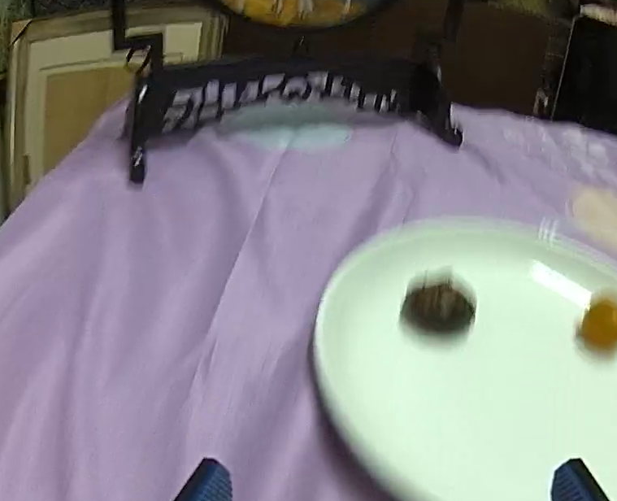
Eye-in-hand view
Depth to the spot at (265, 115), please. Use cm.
57.6
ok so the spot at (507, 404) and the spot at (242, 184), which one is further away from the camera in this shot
spot at (242, 184)
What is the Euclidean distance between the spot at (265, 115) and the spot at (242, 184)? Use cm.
16.3
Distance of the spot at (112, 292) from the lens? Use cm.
32.9
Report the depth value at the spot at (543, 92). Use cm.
118.7
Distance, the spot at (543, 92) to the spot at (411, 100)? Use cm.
76.8
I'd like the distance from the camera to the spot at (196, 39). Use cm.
116.6
